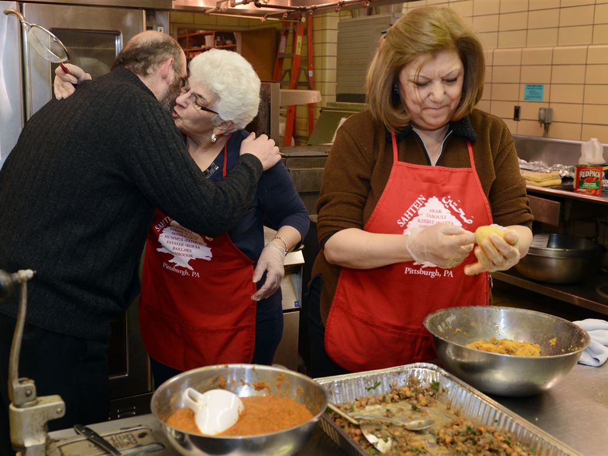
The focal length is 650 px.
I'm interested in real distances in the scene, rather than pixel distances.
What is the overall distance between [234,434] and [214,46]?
7.32 metres

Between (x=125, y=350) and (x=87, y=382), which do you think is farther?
(x=125, y=350)

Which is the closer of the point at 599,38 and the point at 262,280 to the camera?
the point at 262,280

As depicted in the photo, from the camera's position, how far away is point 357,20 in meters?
5.10

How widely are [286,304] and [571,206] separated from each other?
2009 millimetres

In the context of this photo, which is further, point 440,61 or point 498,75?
point 498,75

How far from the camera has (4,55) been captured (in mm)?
2585

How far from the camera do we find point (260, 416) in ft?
3.79

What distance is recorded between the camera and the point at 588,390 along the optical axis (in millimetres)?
1478

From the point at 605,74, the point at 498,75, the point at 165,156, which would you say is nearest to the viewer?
the point at 165,156

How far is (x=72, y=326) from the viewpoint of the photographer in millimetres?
1611

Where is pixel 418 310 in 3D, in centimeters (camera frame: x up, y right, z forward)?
(-22, 31, 174)

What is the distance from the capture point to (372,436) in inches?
47.7

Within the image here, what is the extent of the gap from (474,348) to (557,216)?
269cm

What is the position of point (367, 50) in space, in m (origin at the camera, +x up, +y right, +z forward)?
(1.37, 0.49, 4.99)

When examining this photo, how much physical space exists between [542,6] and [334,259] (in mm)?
3993

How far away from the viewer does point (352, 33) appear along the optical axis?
16.9ft

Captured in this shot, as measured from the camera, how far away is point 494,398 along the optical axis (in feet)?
4.63

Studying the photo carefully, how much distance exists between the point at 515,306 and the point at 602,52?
1842 millimetres

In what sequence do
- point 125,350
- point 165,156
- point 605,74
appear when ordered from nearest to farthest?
1. point 165,156
2. point 125,350
3. point 605,74

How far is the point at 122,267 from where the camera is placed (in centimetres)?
167

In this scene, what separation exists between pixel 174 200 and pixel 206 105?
0.46 m

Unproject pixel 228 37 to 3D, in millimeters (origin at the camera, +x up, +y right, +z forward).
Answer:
(2291, -904, 7788)
